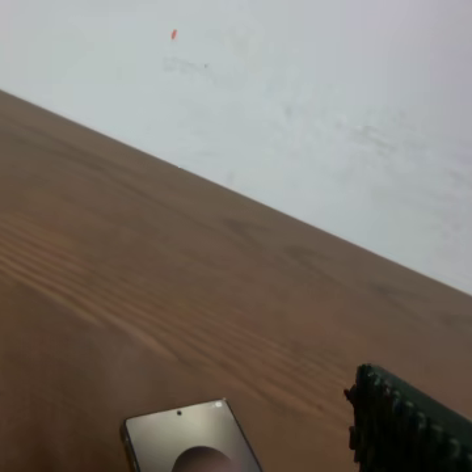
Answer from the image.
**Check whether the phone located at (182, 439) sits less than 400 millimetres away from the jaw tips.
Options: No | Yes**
Yes

